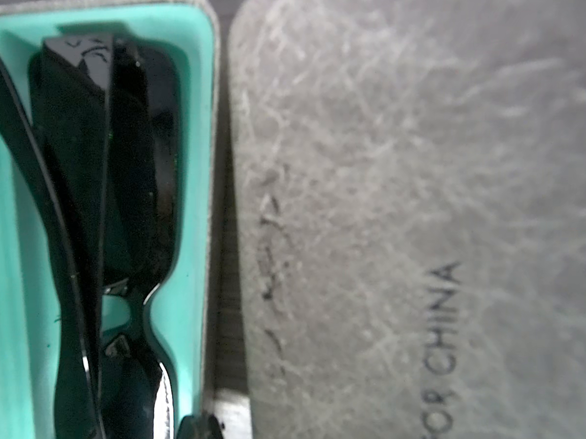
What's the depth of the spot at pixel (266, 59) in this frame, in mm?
The spot at pixel (266, 59) has a depth from the camera of 63 mm.
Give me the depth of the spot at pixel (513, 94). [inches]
Measured from the camera, the spot at pixel (513, 94) is 2.4 in away.
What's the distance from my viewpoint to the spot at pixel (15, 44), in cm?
In camera coordinates, the spot at pixel (15, 44) has a depth of 8.5 cm.
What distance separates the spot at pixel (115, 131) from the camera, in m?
In camera coordinates, the spot at pixel (115, 131) has a depth of 0.085 m.
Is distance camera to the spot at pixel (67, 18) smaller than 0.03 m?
no
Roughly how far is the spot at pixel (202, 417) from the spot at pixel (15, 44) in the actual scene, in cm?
Measured point to point, the spot at pixel (202, 417) and the spot at pixel (15, 44) are 11.6 cm apart.
